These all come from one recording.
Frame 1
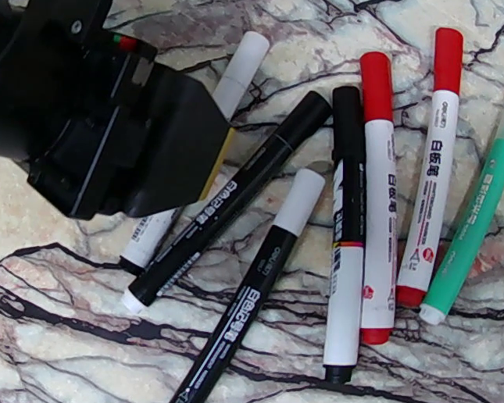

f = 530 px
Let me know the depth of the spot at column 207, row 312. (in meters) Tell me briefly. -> Estimated at 0.260 m.
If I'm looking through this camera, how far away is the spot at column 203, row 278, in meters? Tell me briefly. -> Close to 0.265 m.
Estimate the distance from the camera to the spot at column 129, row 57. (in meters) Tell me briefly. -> It's 0.170 m away.
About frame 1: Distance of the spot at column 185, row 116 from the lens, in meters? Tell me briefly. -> It's roughly 0.201 m from the lens.
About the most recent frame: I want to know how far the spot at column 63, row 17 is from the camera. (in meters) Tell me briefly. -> 0.161 m or so.
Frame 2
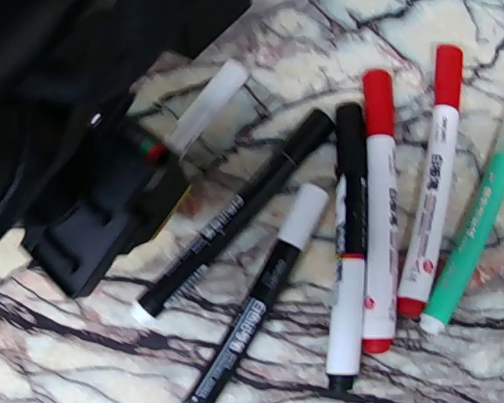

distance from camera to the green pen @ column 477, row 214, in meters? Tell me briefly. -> About 0.249 m from the camera.
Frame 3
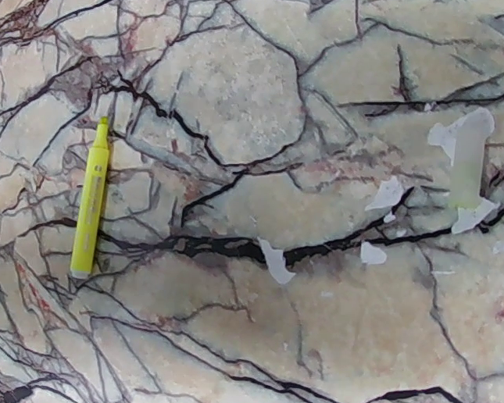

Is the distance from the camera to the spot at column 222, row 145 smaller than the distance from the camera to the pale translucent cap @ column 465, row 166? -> no
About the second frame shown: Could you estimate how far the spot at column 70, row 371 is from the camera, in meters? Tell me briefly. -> Approximately 0.270 m.
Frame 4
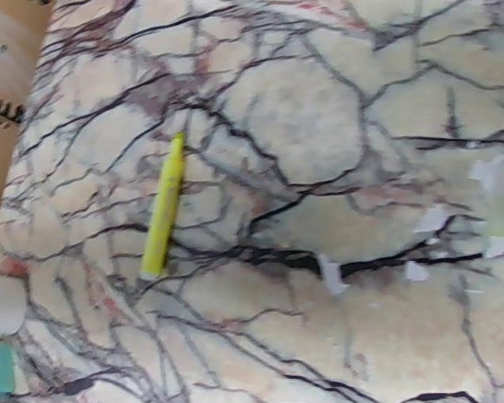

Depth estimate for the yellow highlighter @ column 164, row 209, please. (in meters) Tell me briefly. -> Its depth is about 0.416 m.
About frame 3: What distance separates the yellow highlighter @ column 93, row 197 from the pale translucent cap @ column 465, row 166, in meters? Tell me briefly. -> approx 0.258 m
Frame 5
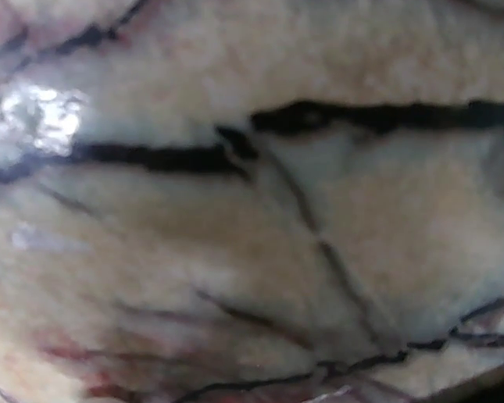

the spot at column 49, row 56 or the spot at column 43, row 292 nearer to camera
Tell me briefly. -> The spot at column 49, row 56 is nearer.
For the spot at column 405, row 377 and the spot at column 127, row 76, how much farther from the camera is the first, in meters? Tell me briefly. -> It's 0.035 m farther away.
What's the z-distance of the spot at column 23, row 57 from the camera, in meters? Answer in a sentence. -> The camera is 0.058 m from the spot at column 23, row 57.
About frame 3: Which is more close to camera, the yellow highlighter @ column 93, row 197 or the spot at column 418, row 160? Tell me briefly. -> The spot at column 418, row 160 is closer.
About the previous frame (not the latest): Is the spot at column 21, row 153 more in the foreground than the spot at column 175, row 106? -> no
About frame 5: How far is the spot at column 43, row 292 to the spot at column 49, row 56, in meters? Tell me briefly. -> Roughly 0.043 m.
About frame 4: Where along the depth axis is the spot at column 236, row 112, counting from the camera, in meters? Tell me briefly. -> Roughly 0.406 m.
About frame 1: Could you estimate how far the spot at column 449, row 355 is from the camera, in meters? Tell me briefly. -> 0.239 m, roughly.
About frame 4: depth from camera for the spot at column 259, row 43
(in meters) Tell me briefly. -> The spot at column 259, row 43 sits about 0.405 m away.
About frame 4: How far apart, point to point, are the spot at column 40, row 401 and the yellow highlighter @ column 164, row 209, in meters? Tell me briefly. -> About 0.253 m, straight-line.
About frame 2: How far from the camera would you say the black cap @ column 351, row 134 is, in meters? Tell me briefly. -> Its depth is about 0.269 m.
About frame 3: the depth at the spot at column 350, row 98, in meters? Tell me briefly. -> It's roughly 0.281 m from the lens.
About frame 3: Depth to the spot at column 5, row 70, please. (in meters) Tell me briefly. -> About 0.513 m.
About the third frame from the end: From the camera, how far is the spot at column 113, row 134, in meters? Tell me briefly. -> It's about 0.388 m away.
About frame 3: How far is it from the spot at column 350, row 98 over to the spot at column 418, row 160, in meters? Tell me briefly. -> Best guess: 0.054 m.
